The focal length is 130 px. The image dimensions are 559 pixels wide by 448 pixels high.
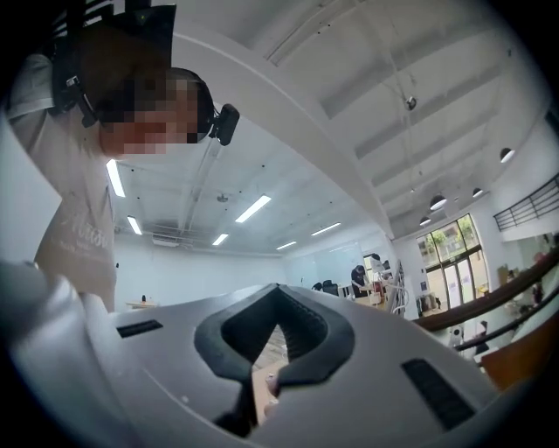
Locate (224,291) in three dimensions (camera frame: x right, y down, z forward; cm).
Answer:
(-227.0, 286.0, 475.0)

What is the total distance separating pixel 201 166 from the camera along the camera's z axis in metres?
2.268

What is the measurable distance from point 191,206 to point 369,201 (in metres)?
4.039

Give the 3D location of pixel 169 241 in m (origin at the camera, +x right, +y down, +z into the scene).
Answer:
(-4.028, 0.755, 3.978)

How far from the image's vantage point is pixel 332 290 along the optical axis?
3.082m

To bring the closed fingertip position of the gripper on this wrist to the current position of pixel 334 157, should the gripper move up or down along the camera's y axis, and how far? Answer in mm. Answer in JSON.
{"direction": "up", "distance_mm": 531}

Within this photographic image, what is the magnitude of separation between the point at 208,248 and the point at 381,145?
21.355 feet

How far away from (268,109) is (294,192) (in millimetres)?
3206

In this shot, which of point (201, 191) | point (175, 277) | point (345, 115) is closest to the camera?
point (345, 115)

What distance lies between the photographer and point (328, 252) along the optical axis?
17.859ft

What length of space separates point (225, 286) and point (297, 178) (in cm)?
490.6

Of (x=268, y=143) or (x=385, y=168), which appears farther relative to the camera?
(x=385, y=168)

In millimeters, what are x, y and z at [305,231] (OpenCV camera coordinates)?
(1187, 475, 6112)

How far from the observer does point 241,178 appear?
115.56 inches

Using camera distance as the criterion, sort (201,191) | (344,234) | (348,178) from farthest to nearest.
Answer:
1. (344,234)
2. (201,191)
3. (348,178)

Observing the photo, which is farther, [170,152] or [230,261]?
[230,261]

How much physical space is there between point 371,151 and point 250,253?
229.95 inches

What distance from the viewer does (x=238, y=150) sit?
2.270 meters

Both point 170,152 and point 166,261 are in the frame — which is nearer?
point 170,152

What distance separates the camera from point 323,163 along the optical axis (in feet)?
3.076

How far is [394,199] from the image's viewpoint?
4060 mm

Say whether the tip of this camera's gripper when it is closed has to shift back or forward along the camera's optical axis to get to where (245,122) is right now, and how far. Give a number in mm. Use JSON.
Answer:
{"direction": "forward", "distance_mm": 1711}

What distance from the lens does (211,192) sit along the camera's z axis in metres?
3.125

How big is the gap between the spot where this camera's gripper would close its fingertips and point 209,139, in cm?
254.7

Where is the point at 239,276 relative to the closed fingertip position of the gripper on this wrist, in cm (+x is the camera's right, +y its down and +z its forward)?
(-175.8, 238.5, 529.4)

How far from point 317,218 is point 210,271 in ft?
16.252

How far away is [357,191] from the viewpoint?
1.358 m
